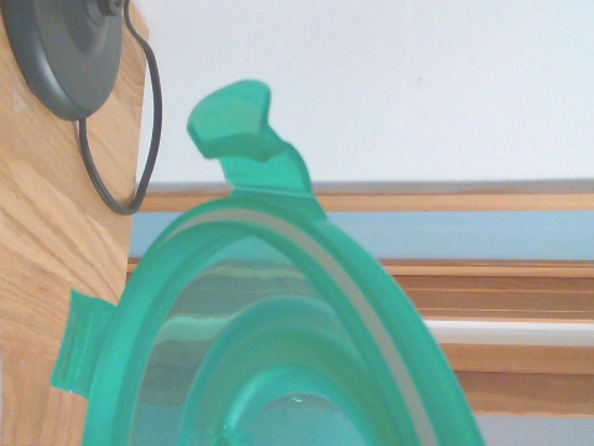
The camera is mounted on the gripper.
> Which has more distance from the camera: the spot at pixel (x=10, y=41) or the spot at pixel (x=550, y=20)? Answer in a sentence.
Between the spot at pixel (x=550, y=20) and the spot at pixel (x=10, y=41), the more distant from the lens is the spot at pixel (x=550, y=20).
> Quick one: depth of the spot at pixel (x=442, y=193)? Answer in a sentence.
Relative to the camera, the spot at pixel (x=442, y=193) sits at a depth of 87.8 cm.
> Farther one, the spot at pixel (x=542, y=406) or the spot at pixel (x=24, y=164)? Answer in a sentence.
Between the spot at pixel (x=542, y=406) and the spot at pixel (x=24, y=164), the object deeper in the scene is the spot at pixel (x=542, y=406).
> Could you estimate how far the spot at pixel (x=194, y=55) is from the camera? Answer in a sentence.
Looking through the camera, the spot at pixel (x=194, y=55) is about 64.9 cm away.
> Range to the spot at pixel (x=243, y=22)? Answer in a sentence.
The distance between the camera and the spot at pixel (x=243, y=22) comes out to 60.7 cm.
> Distance between the spot at pixel (x=442, y=193) and the spot at pixel (x=194, y=55) please
Answer in a sentence.
As the crow flies, the spot at pixel (x=442, y=193) to the spot at pixel (x=194, y=55) is 36.2 cm.
